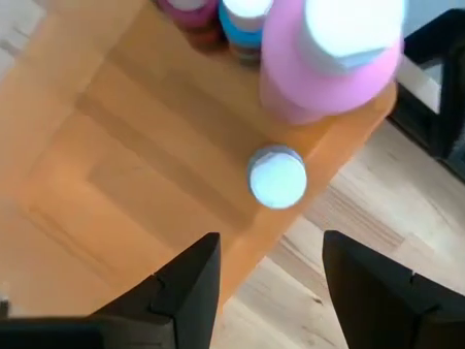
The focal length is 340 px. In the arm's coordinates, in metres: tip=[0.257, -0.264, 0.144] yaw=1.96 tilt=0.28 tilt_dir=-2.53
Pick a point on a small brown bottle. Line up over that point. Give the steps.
Small brown bottle: at (277, 179)
Spot straight below the gripper: (275, 212)
Offset right in the image ~ 0.001 m
Offset up in the image ~ 0.017 m
Image right, in the arm's axes = (cos(yaw), sin(yaw)) = (cos(1.96), sin(1.96)) = (-0.379, 0.925)
Image up, in the arm's axes = (-sin(yaw), cos(yaw)) = (-0.925, -0.379)
Move = offset right * image right + offset up * image up = 0.001 * (-0.379, 0.925) + 0.017 * (-0.925, -0.379) = (-0.016, -0.006) m
Goal = tip + move = (0.257, -0.264) + (-0.016, -0.006) = (0.241, -0.270) m
Distance to move = sqrt((-0.016)**2 + (-0.006)**2) = 0.017 m
Lined up to begin with (within 0.02 m)? 0.017 < 0.02, so yes
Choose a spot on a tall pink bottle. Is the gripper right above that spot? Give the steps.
Tall pink bottle: at (327, 52)
Spot straight below the gripper: (275, 212)
Offset right in the image ~ 0.013 m
Offset up in the image ~ 0.057 m
Image right, in the arm's axes = (cos(yaw), sin(yaw)) = (cos(1.96), sin(1.96)) = (-0.379, 0.925)
Image up, in the arm's axes = (-sin(yaw), cos(yaw)) = (-0.925, -0.379)
Move = offset right * image right + offset up * image up = 0.013 * (-0.379, 0.925) + 0.057 * (-0.925, -0.379) = (-0.058, -0.010) m
Goal = tip + move = (0.257, -0.264) + (-0.058, -0.010) = (0.199, -0.274) m
Distance to move = sqrt((-0.058)**2 + (-0.010)**2) = 0.059 m
Lined up (within 0.02 m)? 0.059 >= 0.02, so no
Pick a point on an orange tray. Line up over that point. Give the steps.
Orange tray: at (65, 208)
Spot straight below the gripper: (275, 212)
Offset right in the image ~ -0.167 m
Offset up in the image ~ -0.014 m
Image right, in the arm's axes = (cos(yaw), sin(yaw)) = (cos(1.96), sin(1.96)) = (-0.379, 0.925)
Image up, in the arm's axes = (-sin(yaw), cos(yaw)) = (-0.925, -0.379)
Move = offset right * image right + offset up * image up = -0.167 * (-0.379, 0.925) + (-0.014) * (-0.925, -0.379) = (0.076, -0.149) m
Goal = tip + move = (0.257, -0.264) + (0.076, -0.149) = (0.333, -0.413) m
Distance to move = sqrt(0.076**2 + (-0.149)**2) = 0.167 m
Lined up to begin with (within 0.02 m)? 0.167 >= 0.02, so no
